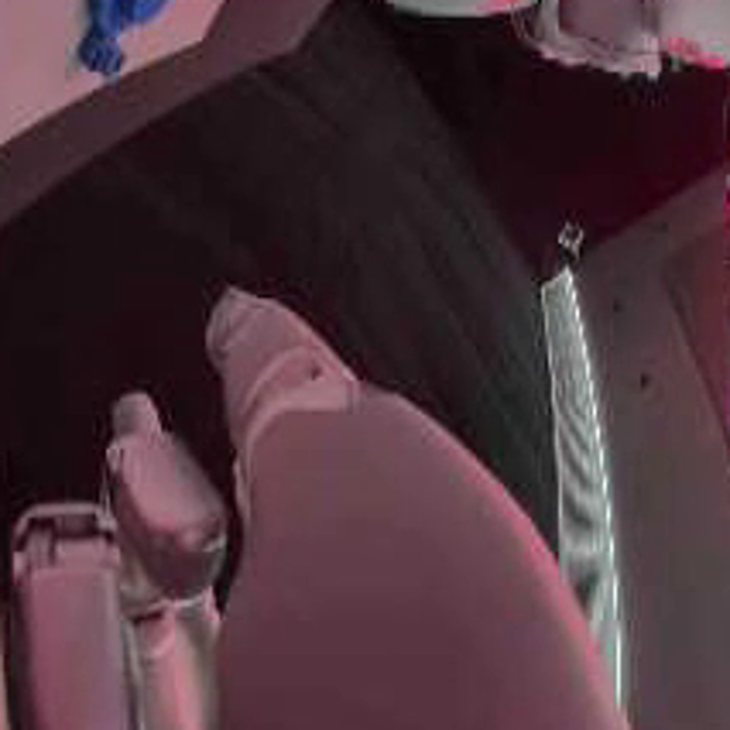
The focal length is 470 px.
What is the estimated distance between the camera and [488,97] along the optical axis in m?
2.483

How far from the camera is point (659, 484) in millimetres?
1565

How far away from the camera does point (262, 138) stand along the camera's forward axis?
3.945 feet

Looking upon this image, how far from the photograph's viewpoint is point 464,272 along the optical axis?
187.9 cm

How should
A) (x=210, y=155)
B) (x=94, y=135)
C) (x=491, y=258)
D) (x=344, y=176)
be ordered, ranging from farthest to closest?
(x=491, y=258), (x=344, y=176), (x=210, y=155), (x=94, y=135)

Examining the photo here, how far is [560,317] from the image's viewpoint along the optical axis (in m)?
2.448

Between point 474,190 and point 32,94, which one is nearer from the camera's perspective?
point 32,94

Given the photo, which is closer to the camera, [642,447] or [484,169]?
[642,447]

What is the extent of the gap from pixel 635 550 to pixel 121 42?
180.3cm

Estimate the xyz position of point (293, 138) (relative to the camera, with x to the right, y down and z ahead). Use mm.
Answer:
(-191, -536, 1311)

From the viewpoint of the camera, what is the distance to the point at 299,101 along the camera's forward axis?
1424 mm

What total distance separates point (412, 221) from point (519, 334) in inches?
29.60

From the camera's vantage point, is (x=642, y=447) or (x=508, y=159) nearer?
(x=642, y=447)

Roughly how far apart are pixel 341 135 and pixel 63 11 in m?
1.445

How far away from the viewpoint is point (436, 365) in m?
1.447

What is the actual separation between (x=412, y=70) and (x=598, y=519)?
2020 mm

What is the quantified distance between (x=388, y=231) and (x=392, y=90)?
34.72 inches

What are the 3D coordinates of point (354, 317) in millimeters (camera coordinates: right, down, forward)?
(-25, -101, 1217)

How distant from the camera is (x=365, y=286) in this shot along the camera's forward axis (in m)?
1.303

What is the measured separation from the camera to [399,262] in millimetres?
1493

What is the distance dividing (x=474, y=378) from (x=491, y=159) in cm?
135.5

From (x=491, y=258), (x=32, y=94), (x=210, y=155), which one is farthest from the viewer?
(x=491, y=258)

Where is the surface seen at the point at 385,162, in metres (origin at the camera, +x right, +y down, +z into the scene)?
(0.089, -0.603, 1.703)
